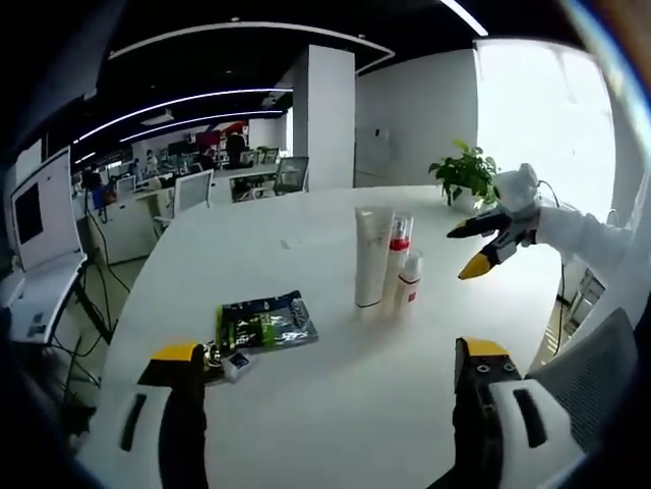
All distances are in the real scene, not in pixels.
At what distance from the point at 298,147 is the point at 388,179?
5.019 feet

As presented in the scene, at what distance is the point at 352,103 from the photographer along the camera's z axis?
2661mm

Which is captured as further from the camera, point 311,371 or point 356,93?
point 356,93

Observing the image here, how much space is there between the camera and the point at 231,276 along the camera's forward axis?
0.440m

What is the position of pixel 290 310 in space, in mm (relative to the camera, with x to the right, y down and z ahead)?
(-66, 112, 352)

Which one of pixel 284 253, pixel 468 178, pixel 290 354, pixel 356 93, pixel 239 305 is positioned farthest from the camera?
pixel 356 93

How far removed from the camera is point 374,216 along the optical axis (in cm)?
26.5

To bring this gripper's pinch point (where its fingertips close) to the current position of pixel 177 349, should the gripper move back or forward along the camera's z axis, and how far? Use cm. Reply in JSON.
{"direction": "back", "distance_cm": 4.7}

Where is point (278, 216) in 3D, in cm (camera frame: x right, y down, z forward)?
(-19.5, -10.7, 80.2)

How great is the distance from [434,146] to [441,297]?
2780 millimetres

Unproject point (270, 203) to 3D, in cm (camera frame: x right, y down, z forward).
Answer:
(-27.9, -19.4, 97.6)

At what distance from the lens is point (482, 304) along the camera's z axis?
34.1cm

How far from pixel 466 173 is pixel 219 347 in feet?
3.597

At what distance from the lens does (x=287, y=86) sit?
13.025 ft

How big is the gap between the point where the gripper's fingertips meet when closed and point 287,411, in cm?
16.6

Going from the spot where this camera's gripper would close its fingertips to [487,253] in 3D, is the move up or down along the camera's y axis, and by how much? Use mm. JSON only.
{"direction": "up", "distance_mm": 39}

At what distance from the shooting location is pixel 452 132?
2138 mm

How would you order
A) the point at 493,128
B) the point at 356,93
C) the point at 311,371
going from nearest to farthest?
the point at 311,371, the point at 493,128, the point at 356,93

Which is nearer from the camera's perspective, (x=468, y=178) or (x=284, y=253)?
(x=284, y=253)

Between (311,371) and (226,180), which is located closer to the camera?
(311,371)

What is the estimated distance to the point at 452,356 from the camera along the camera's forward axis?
0.818ft

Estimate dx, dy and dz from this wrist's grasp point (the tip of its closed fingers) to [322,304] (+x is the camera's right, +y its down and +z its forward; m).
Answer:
(-0.009, 0.055, 0.247)

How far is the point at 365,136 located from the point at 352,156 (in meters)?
0.765

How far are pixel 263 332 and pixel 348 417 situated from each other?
180 mm

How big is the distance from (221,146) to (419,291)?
4598 mm

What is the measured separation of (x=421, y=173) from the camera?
2.746 m

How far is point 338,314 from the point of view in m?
0.347
